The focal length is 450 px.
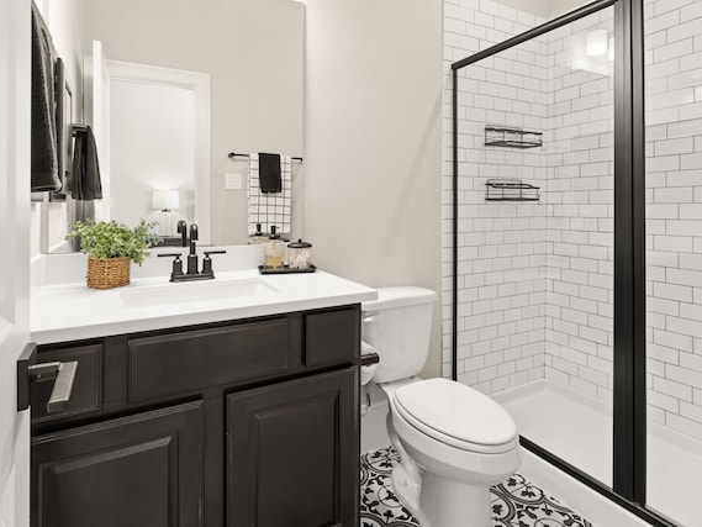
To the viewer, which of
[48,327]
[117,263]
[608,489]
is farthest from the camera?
[608,489]

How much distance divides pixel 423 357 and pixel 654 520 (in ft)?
3.32

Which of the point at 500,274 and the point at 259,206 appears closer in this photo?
the point at 259,206

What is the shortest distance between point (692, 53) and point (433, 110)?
3.82 ft

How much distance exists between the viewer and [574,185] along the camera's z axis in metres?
2.56

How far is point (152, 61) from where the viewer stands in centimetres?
168

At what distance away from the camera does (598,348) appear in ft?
8.19

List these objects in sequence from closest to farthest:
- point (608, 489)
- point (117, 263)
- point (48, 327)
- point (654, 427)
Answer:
point (48, 327) → point (117, 263) → point (608, 489) → point (654, 427)

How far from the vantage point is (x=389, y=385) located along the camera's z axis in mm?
2108

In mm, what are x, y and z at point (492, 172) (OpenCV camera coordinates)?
(802, -518, 2599)

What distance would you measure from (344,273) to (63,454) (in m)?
1.38

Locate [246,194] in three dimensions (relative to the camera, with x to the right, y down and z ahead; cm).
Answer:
(-44, -29, 190)

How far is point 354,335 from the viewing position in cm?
148

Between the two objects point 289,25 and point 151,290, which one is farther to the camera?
point 289,25

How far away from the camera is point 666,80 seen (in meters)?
2.10

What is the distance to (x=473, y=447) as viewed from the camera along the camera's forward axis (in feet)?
4.74

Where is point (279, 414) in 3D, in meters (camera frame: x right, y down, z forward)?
(-0.21, 0.45, 1.35)

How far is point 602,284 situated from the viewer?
245cm

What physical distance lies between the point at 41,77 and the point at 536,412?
2.67 metres

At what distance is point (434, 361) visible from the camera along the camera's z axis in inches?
98.2

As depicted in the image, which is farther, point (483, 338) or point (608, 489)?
point (483, 338)

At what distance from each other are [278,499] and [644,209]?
5.36ft

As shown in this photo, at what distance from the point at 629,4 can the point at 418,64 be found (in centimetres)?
94
